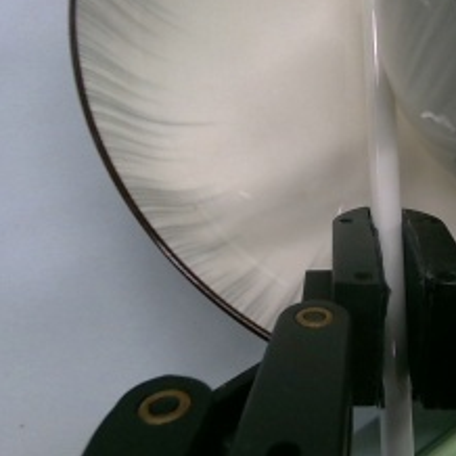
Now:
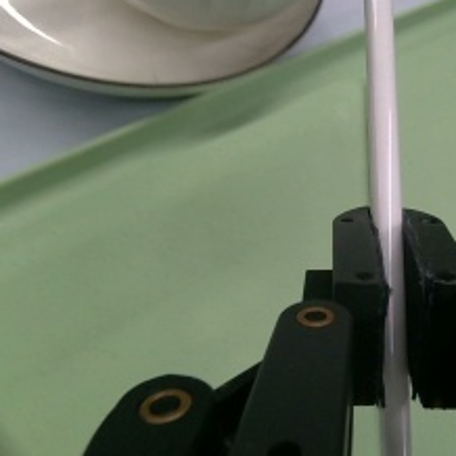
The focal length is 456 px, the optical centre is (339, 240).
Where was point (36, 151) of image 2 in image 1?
hidden
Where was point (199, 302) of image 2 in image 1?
out of view
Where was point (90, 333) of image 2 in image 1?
out of view
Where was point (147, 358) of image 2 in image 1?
out of view
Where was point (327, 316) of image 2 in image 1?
on the gripper
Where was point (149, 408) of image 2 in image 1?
on the gripper
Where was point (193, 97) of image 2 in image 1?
out of view
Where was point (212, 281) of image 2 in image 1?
out of view
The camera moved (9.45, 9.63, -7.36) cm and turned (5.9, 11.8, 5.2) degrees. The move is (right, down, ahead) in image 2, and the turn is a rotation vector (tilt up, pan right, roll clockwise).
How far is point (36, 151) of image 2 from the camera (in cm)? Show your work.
In image 1: hidden, so can't triangulate
Depth by eye ≈ 17.6 cm
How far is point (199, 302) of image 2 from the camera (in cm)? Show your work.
In image 1: out of view, so can't triangulate
Depth by eye ≈ 17.3 cm
